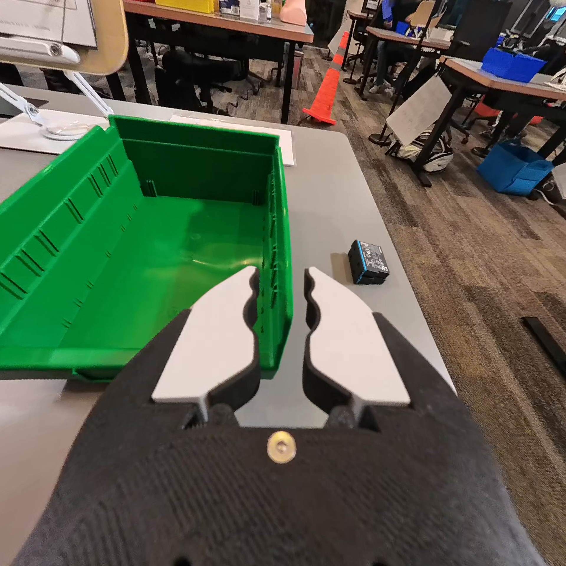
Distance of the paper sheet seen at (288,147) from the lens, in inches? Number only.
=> 21
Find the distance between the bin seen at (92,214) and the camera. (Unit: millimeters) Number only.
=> 254
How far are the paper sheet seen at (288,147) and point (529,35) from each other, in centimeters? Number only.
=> 428
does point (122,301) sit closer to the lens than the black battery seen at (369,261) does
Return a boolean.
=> True
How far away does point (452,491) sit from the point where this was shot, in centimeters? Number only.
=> 4
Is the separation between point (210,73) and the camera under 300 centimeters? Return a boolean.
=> True
